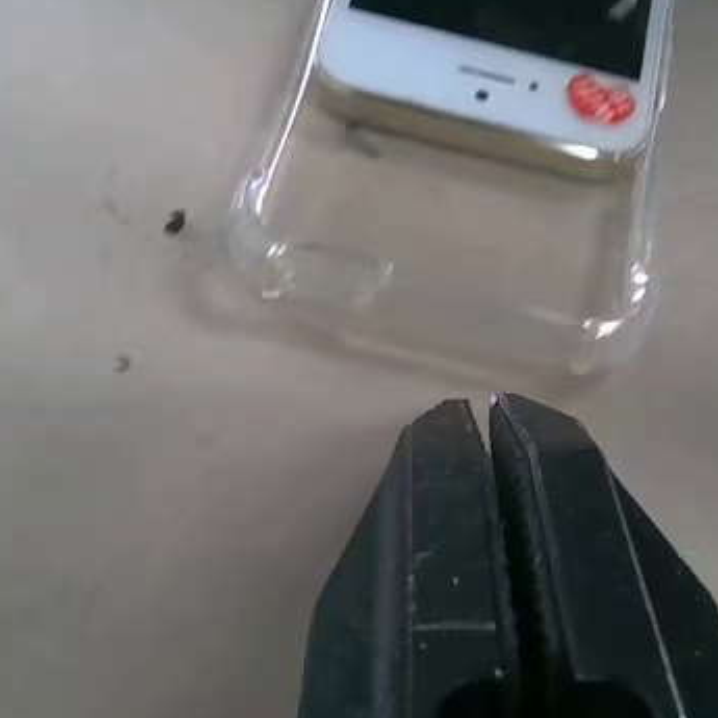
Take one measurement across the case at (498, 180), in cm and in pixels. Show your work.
Physical size ≈ 5.9 cm
Edges: (287, 87), (650, 248)
Size in the image = √((650 - 287)² + (248 - 87)²) = 397 px
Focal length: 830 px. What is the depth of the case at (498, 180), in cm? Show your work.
Distance = focal length × physical size / size in the image = 830 × 5.9 / 397 = 12.3 cm
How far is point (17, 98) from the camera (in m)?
0.118
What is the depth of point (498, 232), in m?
0.117
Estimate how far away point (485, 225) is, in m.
0.117
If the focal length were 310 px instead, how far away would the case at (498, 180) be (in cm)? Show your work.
Distance = focal length × physical size / size in the image = 310 × 5.9 / 397 = 4.6 cm
